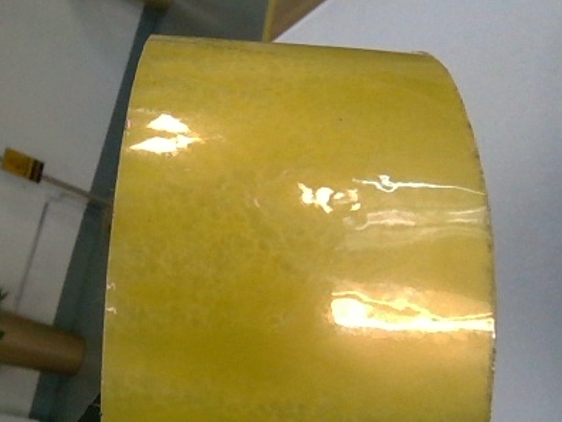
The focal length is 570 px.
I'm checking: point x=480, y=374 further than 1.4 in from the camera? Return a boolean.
True

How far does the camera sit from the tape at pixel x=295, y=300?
2.7 in

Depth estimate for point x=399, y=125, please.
3.1 in

